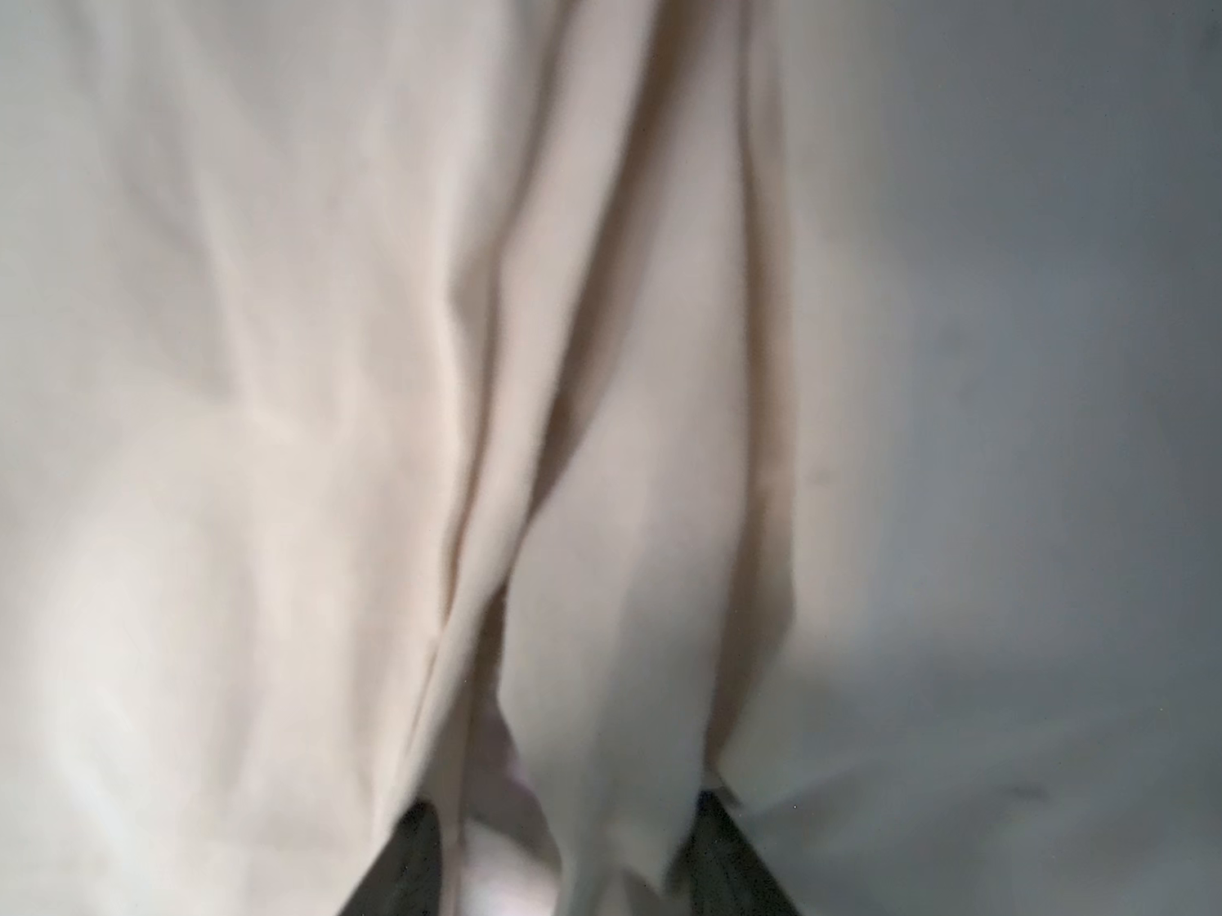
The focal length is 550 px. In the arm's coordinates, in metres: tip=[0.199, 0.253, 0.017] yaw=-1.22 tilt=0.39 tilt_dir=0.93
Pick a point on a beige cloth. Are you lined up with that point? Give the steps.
Beige cloth: pixel (129, 444)
Spot straight below the gripper: (547, 812)
Error right in the image ≈ -0.072 m
Error up in the image ≈ 0.059 m
Image right, in the arm's axes = (cos(yaw), sin(yaw)) = (cos(-1.22), sin(-1.22)) = (0.344, -0.939)
Image up, in the arm's axes = (-sin(yaw), cos(yaw)) = (0.939, 0.344)
Move = error right × image right + error up × image up = -0.072 × (0.344, -0.939) + 0.059 × (0.939, 0.344) = (0.031, 0.088) m
New position = tip + move = (0.199, 0.253) + (0.031, 0.088) = (0.230, 0.341) m
Length of the move = √(0.031² + 0.088²) = 0.093 m
Lined up (within 0.02 m)? 0.093 ≥ 0.02, so no
